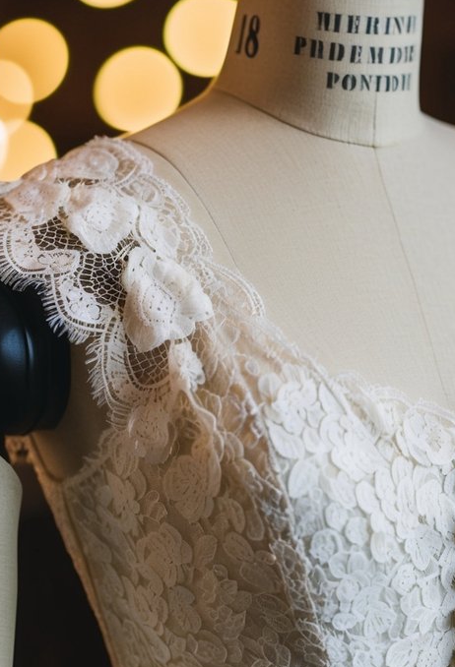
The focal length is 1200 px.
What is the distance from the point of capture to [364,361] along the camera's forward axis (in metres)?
0.90

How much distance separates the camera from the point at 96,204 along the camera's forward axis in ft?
2.87

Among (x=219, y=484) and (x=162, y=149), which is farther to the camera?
(x=162, y=149)

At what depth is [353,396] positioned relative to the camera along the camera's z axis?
33.0 inches

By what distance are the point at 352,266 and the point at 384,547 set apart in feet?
0.78

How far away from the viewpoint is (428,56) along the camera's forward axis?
3.35 metres

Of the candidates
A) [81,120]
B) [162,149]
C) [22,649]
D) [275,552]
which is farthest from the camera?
[81,120]

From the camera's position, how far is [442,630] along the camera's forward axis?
0.85 metres

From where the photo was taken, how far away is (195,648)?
0.87 metres

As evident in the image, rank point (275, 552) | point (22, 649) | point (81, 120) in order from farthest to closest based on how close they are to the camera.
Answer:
point (81, 120) → point (22, 649) → point (275, 552)

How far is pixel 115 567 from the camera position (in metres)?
0.90

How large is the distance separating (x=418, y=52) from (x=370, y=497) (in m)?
0.43

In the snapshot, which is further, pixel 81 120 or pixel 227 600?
pixel 81 120

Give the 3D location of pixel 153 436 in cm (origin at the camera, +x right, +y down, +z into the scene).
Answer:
(-5, 7, 84)

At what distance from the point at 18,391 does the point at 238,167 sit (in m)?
0.27

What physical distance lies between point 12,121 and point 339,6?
213 centimetres

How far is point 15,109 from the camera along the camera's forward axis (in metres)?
3.03

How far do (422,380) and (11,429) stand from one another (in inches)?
12.2

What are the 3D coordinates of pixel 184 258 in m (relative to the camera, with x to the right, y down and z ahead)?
(-0.03, -0.05, 0.88)

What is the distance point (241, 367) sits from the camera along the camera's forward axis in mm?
833

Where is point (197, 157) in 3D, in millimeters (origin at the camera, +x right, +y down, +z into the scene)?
(-23, -139, 955)

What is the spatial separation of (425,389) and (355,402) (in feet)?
0.30
